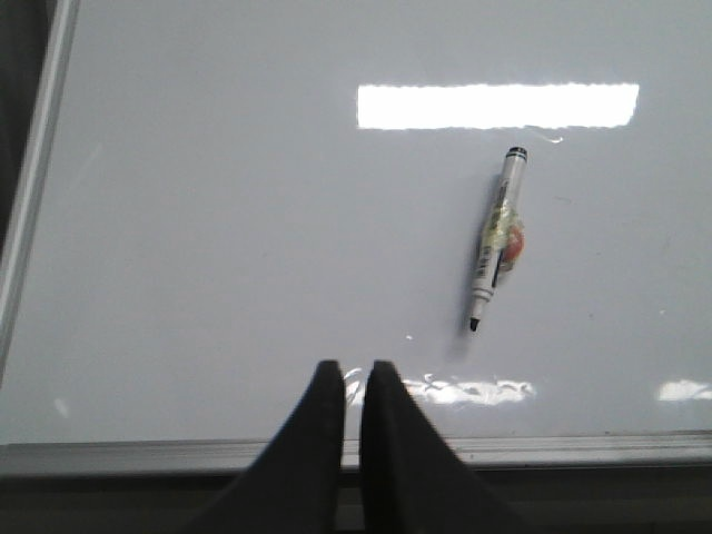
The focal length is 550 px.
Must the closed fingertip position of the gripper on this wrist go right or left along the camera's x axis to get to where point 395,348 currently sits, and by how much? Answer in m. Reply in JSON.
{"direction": "right", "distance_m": 0.026}

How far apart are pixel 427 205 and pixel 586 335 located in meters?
0.140

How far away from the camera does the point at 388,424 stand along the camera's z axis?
0.285 feet

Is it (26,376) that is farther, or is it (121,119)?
(121,119)

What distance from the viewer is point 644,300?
15.16 inches

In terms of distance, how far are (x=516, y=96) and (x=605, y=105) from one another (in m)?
0.071

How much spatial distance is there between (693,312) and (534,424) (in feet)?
0.464

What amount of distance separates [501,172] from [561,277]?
0.089 meters

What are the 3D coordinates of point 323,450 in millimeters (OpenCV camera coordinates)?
(-5, 29, 79)

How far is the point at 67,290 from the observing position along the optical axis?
368mm

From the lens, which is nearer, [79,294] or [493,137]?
[79,294]

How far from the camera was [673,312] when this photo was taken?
1.261 feet

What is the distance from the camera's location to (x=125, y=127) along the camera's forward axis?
0.416 metres

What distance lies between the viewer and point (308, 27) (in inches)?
18.10

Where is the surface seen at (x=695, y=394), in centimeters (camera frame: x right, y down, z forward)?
(22.5, 9.9, 36.8)

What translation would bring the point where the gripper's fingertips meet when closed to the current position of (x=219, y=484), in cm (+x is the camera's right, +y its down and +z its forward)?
(-8.2, 11.1, 21.5)

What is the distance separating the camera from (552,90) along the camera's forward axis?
44.6 centimetres

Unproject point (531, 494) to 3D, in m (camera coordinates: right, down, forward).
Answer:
(0.111, 0.159, 0.352)

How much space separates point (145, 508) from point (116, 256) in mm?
162

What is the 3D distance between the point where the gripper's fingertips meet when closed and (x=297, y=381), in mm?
244

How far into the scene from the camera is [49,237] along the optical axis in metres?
0.381

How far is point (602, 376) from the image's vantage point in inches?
14.43

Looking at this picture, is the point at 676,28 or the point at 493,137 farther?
the point at 676,28

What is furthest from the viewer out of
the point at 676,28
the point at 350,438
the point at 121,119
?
the point at 676,28

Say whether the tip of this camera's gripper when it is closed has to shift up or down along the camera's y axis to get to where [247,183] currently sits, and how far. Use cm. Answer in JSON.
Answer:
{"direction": "up", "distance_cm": 7.8}

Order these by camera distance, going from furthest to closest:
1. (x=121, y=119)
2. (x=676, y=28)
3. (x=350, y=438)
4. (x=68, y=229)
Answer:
(x=676, y=28) > (x=121, y=119) > (x=68, y=229) > (x=350, y=438)

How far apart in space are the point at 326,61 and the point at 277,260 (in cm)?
17.7
